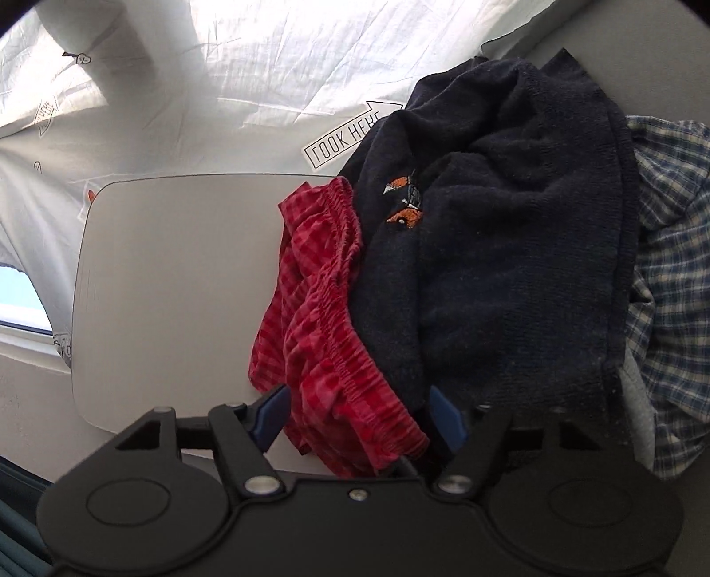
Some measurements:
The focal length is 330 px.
The depth of the point at (589, 189) is 0.130 meters.
Measured from the camera, the farther of the grey garment at (635, 400) and the white printed sheet at (266, 67) is the white printed sheet.
From the viewpoint of this photo, the point at (202, 146) is 0.398 meters away.
The white rounded board at (178, 288) lies at roughly 0.380 meters from the camera.
The estimated depth of the point at (223, 305) from the camera is 0.381 meters.
The distance of the white printed sheet at (266, 67) from the grey garment at (635, 400) is about 0.474 meters.
The image puts the point at (199, 329) at a depth of 0.377 meters.
The straight-line distance between the point at (502, 445) and the white rounded board at (178, 288) is 0.415 meters.
